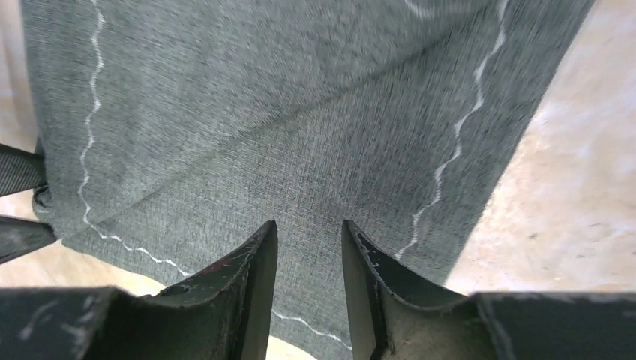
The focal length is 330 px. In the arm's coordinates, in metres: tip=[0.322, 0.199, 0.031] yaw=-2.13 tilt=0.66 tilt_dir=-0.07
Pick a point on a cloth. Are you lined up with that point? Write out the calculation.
Cloth: pixel (237, 112)
Going straight down, the gripper lands at: (323, 211)
Error right in the image: about -0.042 m
Error up in the image: about 0.049 m
Image right, in the arm's axes = (cos(yaw), sin(yaw)) = (cos(-2.13), sin(-2.13)) = (-0.531, -0.848)
Image up, in the arm's axes = (-sin(yaw), cos(yaw)) = (0.848, -0.531)
Move = error right * image right + error up * image up = -0.042 * (-0.531, -0.848) + 0.049 * (0.848, -0.531) = (0.064, 0.010) m
Goal = tip + move = (0.322, 0.199) + (0.064, 0.010) = (0.386, 0.209) m
Distance to move = sqrt(0.064^2 + 0.010^2) = 0.065 m
Lined up (within 0.02 m)? 0.065 >= 0.02, so no
